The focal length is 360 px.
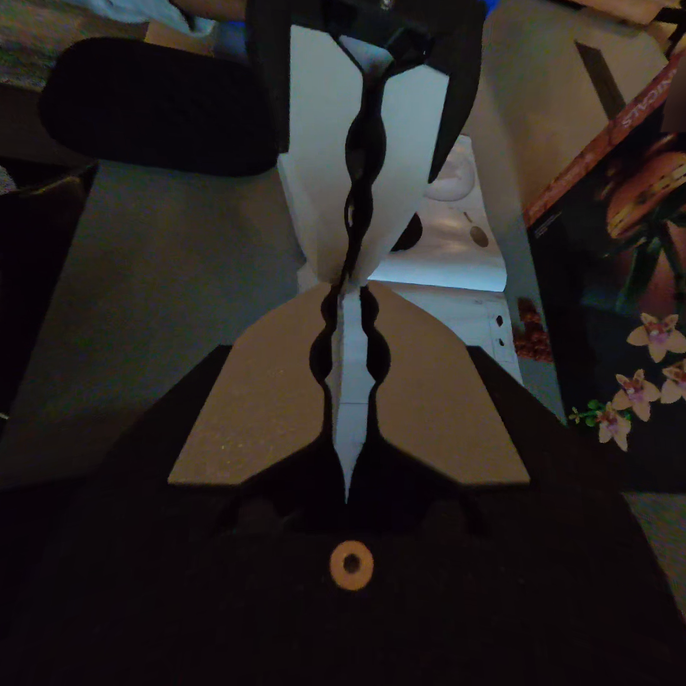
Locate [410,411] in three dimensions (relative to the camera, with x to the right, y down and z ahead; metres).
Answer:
(0.014, 0.014, 0.077)

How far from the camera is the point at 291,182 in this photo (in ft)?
0.412

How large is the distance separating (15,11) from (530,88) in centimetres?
164.1

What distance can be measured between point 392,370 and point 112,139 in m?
0.312

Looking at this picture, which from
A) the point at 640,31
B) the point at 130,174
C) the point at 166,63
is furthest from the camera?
the point at 640,31

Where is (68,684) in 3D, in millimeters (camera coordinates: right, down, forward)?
(-30, 37, 44)

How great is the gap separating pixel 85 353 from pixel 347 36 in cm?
22.4

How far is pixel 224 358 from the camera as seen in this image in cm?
9.2

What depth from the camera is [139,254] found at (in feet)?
0.845

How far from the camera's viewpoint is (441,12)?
4.77 inches

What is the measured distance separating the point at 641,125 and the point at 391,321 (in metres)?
0.276

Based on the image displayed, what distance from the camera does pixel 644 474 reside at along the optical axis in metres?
0.225

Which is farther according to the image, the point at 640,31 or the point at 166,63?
the point at 640,31

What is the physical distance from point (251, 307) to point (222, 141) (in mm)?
149

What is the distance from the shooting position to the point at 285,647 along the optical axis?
46mm

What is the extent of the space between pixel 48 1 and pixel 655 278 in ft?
6.159

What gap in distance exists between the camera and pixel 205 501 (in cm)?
6.4

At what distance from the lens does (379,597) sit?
0.049 m

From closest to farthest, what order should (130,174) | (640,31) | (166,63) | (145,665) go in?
(145,665)
(130,174)
(166,63)
(640,31)

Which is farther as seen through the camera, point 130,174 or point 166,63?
point 166,63

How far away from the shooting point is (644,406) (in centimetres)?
22.5

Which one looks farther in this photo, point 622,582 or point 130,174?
point 130,174

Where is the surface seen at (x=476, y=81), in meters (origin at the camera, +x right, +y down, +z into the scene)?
(0.053, -0.104, 0.134)
